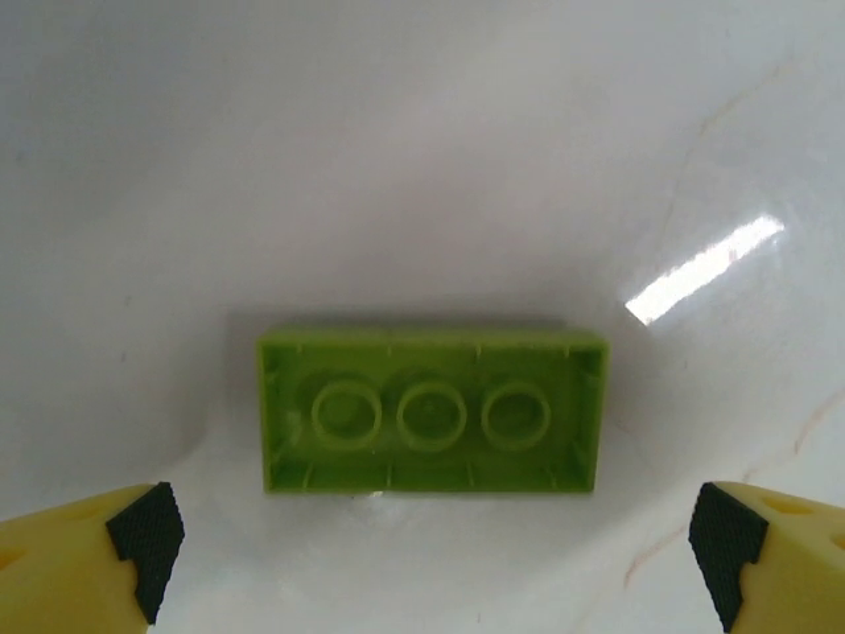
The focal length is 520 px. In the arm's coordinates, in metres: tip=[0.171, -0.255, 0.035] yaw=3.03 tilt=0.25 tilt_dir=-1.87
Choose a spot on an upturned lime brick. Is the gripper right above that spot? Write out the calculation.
Upturned lime brick: pixel (432, 412)
Going straight down, the gripper lands at: (429, 488)
Gap right in the picture: about 0.001 m
Gap up in the picture: about 0.014 m
Picture right, in the arm's axes = (cos(yaw), sin(yaw)) = (cos(3.03), sin(3.03)) = (-0.994, 0.111)
Picture up, in the arm's axes = (-sin(yaw), cos(yaw)) = (-0.111, -0.994)
Move = gap right * picture right + gap up * picture up = 0.001 * (-0.994, 0.111) + 0.014 * (-0.111, -0.994) = (-0.003, -0.014) m
Target = tip + move = (0.171, -0.255) + (-0.003, -0.014) = (0.168, -0.269) m
Length of the move = sqrt((-0.003)^2 + (-0.014)^2) = 0.014 m
Lined up (within 0.02 m)? 0.014 < 0.02, so yes
